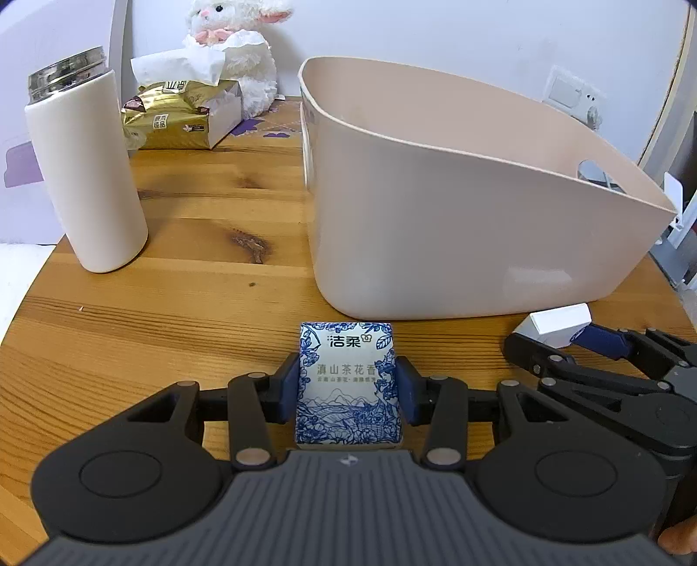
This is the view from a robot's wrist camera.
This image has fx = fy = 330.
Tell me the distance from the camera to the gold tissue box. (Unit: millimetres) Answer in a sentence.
From where the picture was taken, the gold tissue box is about 283 millimetres away.
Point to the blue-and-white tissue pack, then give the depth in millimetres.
x=347, y=383, 127 millimetres
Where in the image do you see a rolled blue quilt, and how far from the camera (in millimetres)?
I can't answer that: there isn't a rolled blue quilt in the photo.
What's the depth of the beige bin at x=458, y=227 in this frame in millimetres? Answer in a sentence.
The depth of the beige bin at x=458, y=227 is 121 millimetres.
